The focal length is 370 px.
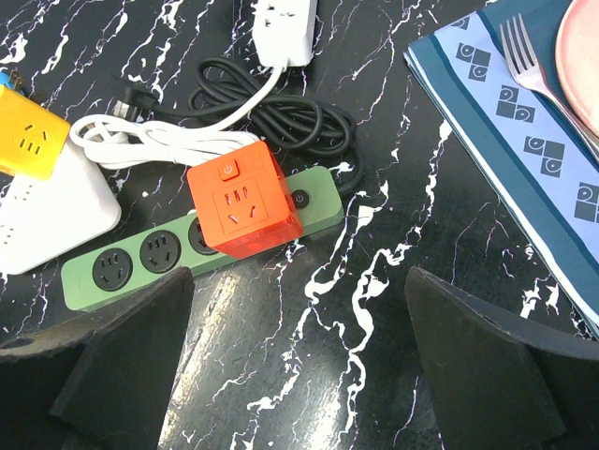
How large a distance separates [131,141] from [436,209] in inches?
11.85

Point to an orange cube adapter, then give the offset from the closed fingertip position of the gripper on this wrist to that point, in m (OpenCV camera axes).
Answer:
(245, 210), offset (-0.036, -0.031, 0.089)

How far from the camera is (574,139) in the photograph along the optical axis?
11.94 inches

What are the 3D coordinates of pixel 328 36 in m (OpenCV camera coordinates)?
(0.026, -0.192, 0.364)

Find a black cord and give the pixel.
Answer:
[281,117]

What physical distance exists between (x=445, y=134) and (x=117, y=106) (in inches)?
12.59

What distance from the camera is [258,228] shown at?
23.5 centimetres

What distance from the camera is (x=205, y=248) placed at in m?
0.299

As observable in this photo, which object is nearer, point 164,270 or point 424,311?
point 424,311

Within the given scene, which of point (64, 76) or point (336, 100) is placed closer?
point (336, 100)

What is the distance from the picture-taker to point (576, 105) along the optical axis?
0.991 ft

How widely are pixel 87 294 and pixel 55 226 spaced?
0.066 metres

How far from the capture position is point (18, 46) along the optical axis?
420mm

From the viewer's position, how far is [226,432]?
0.294 metres

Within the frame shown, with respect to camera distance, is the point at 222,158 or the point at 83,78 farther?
the point at 83,78

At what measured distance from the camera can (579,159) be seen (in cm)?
29.9

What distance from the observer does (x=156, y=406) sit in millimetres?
113

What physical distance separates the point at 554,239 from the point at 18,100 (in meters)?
0.445

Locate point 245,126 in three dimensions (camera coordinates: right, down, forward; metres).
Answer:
(-0.056, -0.099, 0.354)
